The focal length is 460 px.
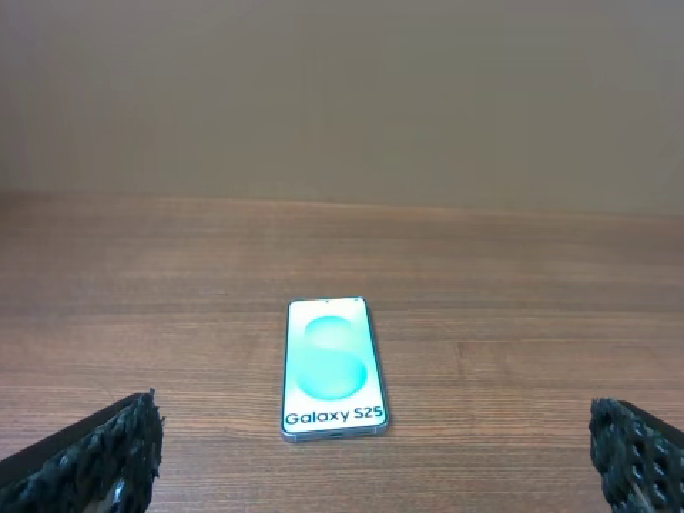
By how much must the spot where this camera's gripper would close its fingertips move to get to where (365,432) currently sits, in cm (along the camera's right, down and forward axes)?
(0.7, 8.0, 20.3)

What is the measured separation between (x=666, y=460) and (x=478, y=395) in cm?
27.0

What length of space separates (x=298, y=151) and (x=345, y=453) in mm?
411

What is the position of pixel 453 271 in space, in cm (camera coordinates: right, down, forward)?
(11.8, 1.6, 47.8)

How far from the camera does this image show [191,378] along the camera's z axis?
0.349 m

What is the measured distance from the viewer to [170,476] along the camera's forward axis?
27.8 cm

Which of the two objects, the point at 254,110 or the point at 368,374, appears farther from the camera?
the point at 254,110

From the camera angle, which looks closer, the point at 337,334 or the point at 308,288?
the point at 337,334

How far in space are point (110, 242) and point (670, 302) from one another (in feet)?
1.951

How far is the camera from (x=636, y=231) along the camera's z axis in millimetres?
564

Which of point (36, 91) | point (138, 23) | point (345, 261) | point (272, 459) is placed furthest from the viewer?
point (36, 91)

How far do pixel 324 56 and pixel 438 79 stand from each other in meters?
0.137

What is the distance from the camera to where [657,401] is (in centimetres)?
31.8

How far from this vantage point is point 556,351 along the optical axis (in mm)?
367

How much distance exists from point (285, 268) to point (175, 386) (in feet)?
0.580

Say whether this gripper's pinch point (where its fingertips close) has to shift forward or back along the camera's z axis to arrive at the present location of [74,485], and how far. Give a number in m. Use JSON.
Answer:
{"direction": "back", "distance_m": 0.020}

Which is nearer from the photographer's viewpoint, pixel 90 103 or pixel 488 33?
pixel 488 33

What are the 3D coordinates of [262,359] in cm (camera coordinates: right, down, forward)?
(-6.0, 8.0, 36.6)

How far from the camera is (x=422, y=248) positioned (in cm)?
52.2

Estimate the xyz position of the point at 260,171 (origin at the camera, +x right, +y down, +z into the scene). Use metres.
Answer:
(-0.106, -0.111, 0.620)

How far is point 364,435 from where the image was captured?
0.978ft

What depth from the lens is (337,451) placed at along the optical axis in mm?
289

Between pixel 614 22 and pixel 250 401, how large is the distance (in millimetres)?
550

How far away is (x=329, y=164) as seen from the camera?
607 millimetres

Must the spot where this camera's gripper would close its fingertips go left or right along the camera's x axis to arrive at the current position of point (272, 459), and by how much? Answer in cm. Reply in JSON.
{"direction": "left", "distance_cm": 5.0}

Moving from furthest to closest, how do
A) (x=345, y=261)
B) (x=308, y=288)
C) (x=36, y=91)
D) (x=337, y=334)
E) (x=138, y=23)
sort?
(x=36, y=91) → (x=138, y=23) → (x=345, y=261) → (x=308, y=288) → (x=337, y=334)

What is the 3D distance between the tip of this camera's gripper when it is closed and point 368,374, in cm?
24.9
